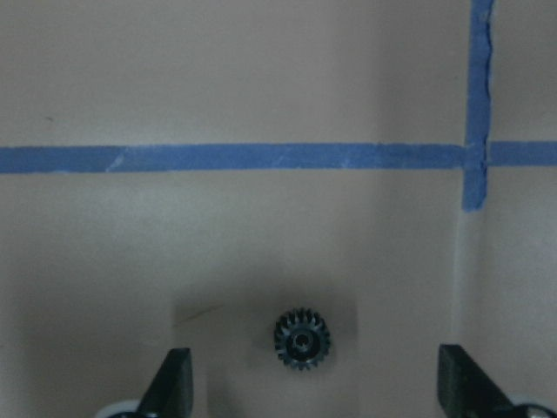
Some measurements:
Given 0.08m, is pixel <460, 59> nearer the camera than that?
No.
What depth would a depth sensor at the camera report for pixel <80, 252> in meters? Tell me briefly.
0.16m, roughly.
So how far away from us is pixel <101, 113> in this picture in meters? Tell me briefly.
0.15m from the camera.
What depth would a depth sensor at the camera report for pixel <46, 301> in meters? Tell me briefly.
I'd say 0.16m.
Checking: how far is pixel <101, 113> from pixel <460, 59> in meters? Tell me briefly.
Straight line: 0.14m.
